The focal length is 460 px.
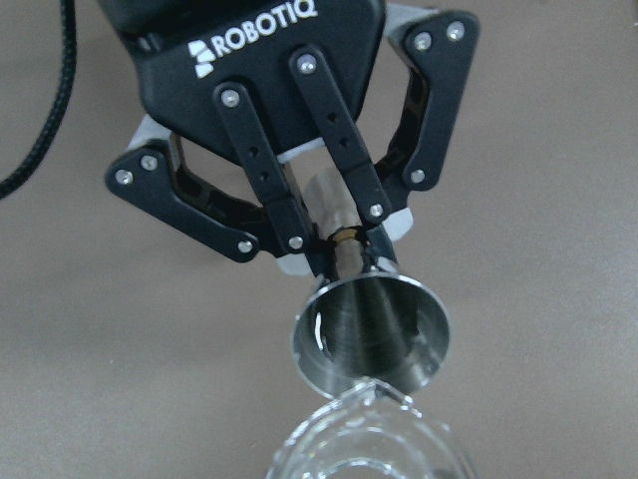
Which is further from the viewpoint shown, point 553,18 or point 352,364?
point 553,18

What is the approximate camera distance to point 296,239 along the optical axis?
0.17 meters

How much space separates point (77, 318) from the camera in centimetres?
30.3

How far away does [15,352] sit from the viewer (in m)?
0.30

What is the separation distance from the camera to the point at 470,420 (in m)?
0.29

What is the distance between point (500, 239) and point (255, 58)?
211mm

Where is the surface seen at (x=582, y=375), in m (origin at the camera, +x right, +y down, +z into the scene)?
(0.166, 0.087, 0.292)

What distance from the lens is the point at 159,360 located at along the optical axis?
30.1 centimetres

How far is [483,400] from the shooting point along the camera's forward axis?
294 mm

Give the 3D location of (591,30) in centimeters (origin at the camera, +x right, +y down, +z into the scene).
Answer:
(17.3, -13.2, 29.2)

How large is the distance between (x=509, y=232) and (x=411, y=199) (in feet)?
0.22

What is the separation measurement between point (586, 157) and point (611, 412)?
0.16 meters

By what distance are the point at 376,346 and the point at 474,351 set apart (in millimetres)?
169

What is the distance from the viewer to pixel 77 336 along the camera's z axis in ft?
1.00

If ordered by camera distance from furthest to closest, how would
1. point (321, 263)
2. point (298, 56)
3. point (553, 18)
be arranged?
point (553, 18), point (321, 263), point (298, 56)

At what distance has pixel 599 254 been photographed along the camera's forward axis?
0.956 ft

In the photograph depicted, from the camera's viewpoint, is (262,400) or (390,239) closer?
(390,239)

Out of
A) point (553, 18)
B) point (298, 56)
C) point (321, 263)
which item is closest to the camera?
point (298, 56)

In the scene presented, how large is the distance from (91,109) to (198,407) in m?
0.21

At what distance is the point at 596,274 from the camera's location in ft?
0.96

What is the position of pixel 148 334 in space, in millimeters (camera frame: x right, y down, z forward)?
(-113, 63, 302)
